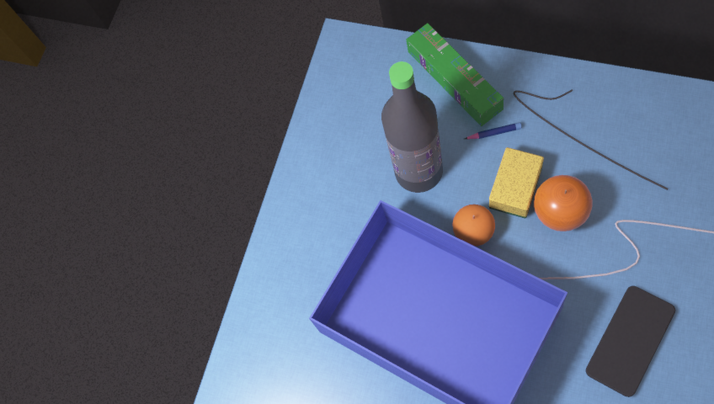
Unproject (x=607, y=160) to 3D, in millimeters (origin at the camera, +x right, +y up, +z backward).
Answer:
(383, 64, -1281)

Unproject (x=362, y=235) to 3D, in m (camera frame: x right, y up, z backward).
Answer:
(0.008, -0.048, -1.207)

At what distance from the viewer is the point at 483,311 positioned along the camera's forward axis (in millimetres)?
1217

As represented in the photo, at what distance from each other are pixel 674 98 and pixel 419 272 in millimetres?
484

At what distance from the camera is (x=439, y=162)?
1.257 meters

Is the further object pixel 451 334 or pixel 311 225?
pixel 311 225

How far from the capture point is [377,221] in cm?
124.5

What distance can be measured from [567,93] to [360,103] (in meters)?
0.331

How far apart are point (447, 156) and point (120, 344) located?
1.184 meters

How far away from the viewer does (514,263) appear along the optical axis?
1.241 m

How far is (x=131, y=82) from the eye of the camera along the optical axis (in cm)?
243.0

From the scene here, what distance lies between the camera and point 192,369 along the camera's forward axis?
208.1 centimetres

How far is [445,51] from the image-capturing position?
4.413 ft

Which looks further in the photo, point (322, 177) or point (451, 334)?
point (322, 177)

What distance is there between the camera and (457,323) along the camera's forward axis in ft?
3.990

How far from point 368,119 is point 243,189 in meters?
0.945

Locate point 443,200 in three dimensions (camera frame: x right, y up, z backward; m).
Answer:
(0.133, 0.002, -1.294)

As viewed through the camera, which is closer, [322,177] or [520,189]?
[520,189]

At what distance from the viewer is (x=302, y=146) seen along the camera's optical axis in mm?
1364

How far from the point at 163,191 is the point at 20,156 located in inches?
17.97

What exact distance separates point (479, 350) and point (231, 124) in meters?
1.320
